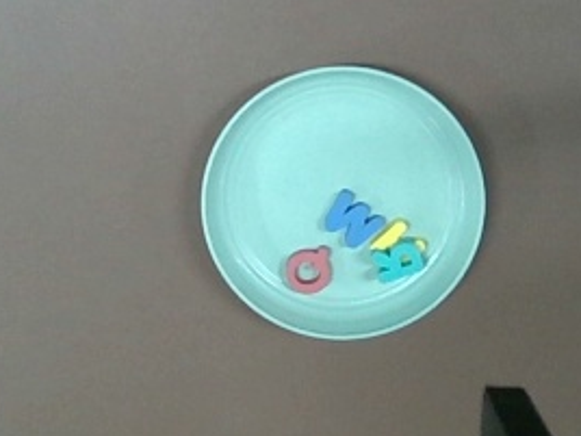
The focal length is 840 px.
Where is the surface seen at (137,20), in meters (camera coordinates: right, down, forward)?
(-0.108, -0.140, 0.582)

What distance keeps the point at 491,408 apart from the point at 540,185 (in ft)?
1.623

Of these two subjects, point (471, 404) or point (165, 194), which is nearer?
point (165, 194)

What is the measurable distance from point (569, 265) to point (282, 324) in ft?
0.713

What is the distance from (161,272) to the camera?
637 millimetres

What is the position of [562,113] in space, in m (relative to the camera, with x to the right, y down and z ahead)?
(0.196, -0.075, 0.601)

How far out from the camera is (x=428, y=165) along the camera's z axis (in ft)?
1.995

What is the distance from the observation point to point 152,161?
0.612 m

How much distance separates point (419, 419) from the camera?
2.205 feet

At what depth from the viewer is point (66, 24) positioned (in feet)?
1.912

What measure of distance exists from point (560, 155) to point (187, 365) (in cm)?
32.0

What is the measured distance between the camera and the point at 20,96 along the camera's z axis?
598 mm

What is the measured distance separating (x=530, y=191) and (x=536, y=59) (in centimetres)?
9.7

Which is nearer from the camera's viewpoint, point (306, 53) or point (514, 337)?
point (306, 53)

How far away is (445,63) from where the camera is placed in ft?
1.938

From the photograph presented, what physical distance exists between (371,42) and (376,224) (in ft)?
0.432

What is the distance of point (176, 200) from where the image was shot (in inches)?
24.43

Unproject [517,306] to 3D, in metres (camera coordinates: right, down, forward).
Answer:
(0.170, 0.065, 0.645)

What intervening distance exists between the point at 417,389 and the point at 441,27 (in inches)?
10.89

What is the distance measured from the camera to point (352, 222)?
61.5cm
